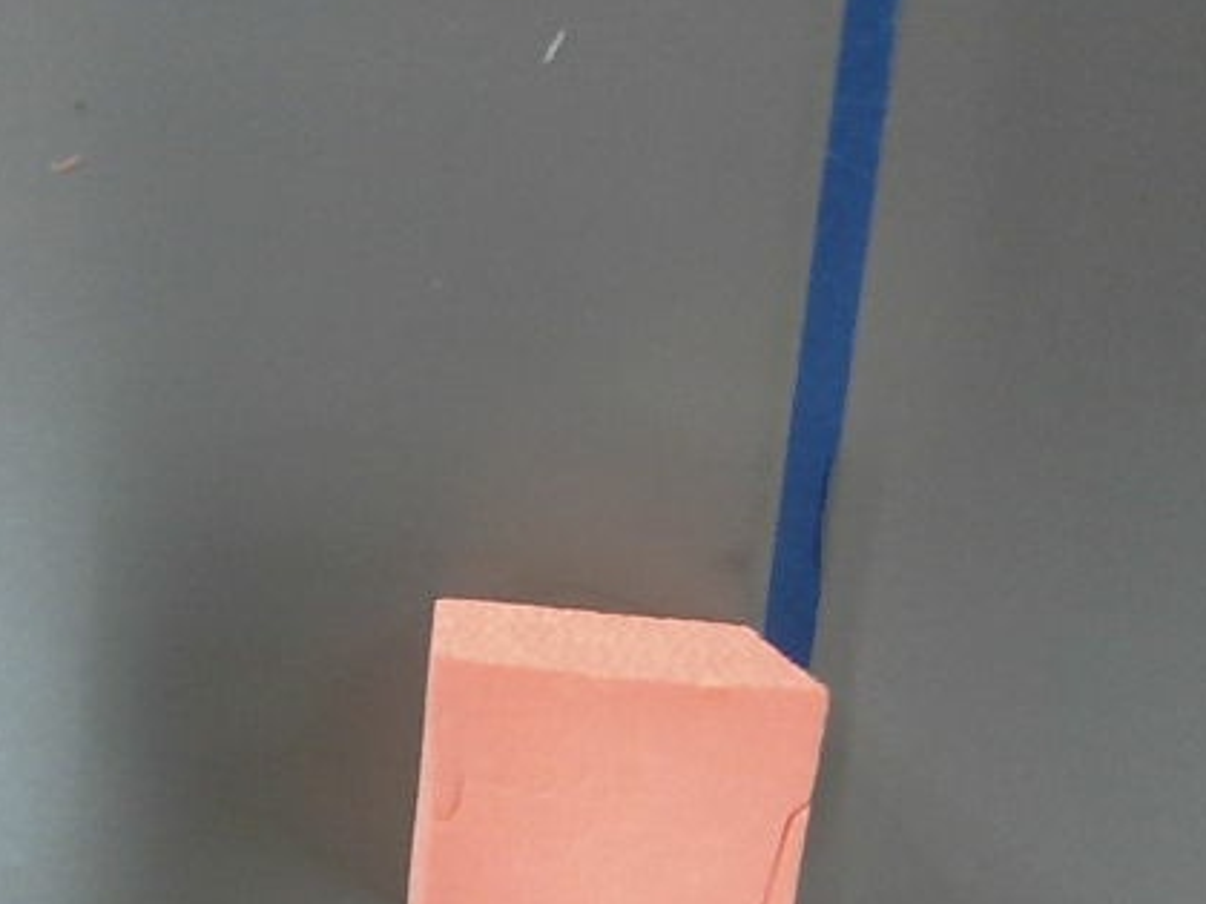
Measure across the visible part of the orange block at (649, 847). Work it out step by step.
Real size ~ 5.7 cm
Edge pixels: (415, 825), (798, 861)
Size in pixels = sqrt((798 - 415)**2 + (861 - 825)**2) = 385 px
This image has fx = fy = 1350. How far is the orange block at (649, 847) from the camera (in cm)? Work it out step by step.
Distance = focal length * real size / size in pixels = 1350 * 5.7 / 385 = 20.0 cm
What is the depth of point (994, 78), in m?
0.236
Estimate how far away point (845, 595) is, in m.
0.252
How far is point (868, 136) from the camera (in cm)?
23.7
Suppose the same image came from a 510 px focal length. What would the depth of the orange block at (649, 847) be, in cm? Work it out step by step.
Distance = focal length * real size / size in pixels = 510 * 5.7 / 385 = 7.6 cm
